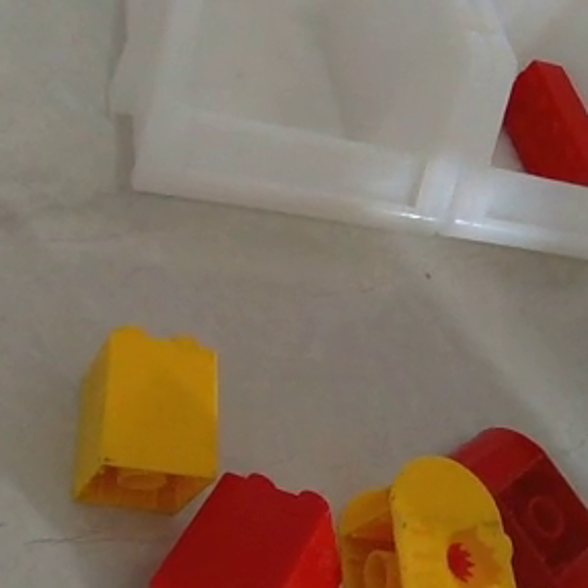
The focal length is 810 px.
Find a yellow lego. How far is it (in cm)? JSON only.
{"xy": [147, 436], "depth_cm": 20.9}
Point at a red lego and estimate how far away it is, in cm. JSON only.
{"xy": [247, 580], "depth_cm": 19.2}
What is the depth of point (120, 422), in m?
0.209
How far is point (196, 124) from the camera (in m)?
0.260
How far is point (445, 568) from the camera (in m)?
0.221
